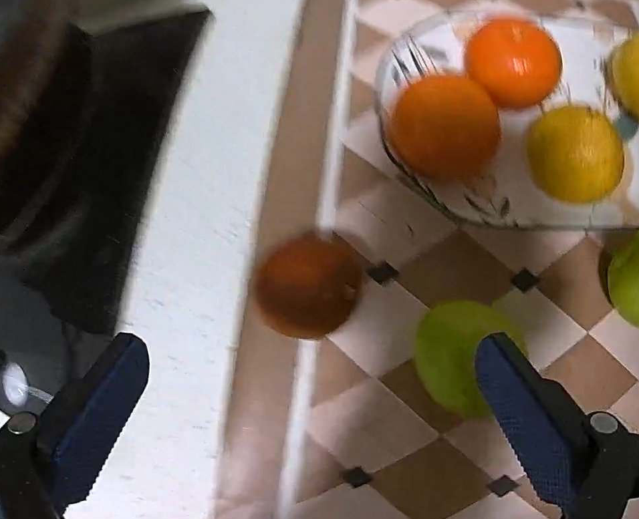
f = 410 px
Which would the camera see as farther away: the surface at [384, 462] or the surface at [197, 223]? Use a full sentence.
For the surface at [384, 462] versus the surface at [197, 223], the deeper object is the surface at [197, 223].
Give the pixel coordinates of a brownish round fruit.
[309, 286]
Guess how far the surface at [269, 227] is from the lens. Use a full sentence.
Judging by eye, the surface at [269, 227] is 9.9 in from the camera.
